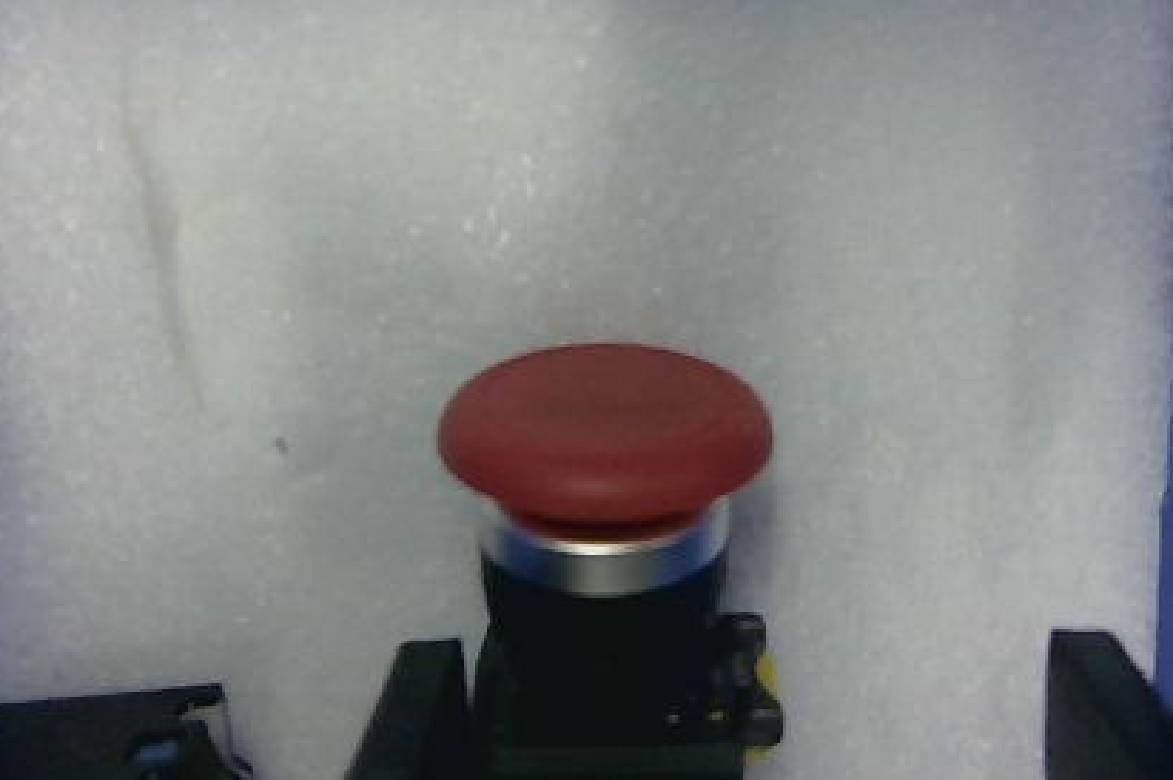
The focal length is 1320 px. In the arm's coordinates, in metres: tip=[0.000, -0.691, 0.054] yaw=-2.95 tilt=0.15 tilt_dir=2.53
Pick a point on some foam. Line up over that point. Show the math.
Foam: at (206, 183)
Spot straight below the gripper: (750, 696)
Error right in the image ≈ -0.066 m
Error up in the image ≈ 0.061 m
Image right, in the arm's axes = (cos(yaw), sin(yaw)) = (cos(-2.95), sin(-2.95)) = (-0.982, -0.190)
Image up, in the arm's axes = (-sin(yaw), cos(yaw)) = (0.190, -0.982)
Move = error right × image right + error up × image up = -0.066 × (-0.982, -0.190) + 0.061 × (0.190, -0.982) = (0.076, -0.047) m
New position = tip + move = (0.000, -0.691) + (0.076, -0.047) = (0.076, -0.738) m
Length of the move = √(0.076² + (-0.047)²) = 0.089 m
Lined up to begin with (within 0.02 m)? 0.089 ≥ 0.02, so no
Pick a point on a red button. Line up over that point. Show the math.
Red button: at (599, 434)
Spot straight below the gripper: (750, 696)
Error right in the image ≈ -0.018 m
Error up in the image ≈ 0.035 m
Image right, in the arm's axes = (cos(yaw), sin(yaw)) = (cos(-2.95), sin(-2.95)) = (-0.982, -0.190)
Image up, in the arm's axes = (-sin(yaw), cos(yaw)) = (0.190, -0.982)
Move = error right × image right + error up × image up = -0.018 × (-0.982, -0.190) + 0.035 × (0.190, -0.982) = (0.024, -0.031) m
New position = tip + move = (0.000, -0.691) + (0.024, -0.031) = (0.024, -0.722) m
Length of the move = √(0.024² + (-0.031)²) = 0.039 m
Lined up to begin with (within 0.02 m)? 0.039 ≥ 0.02, so no
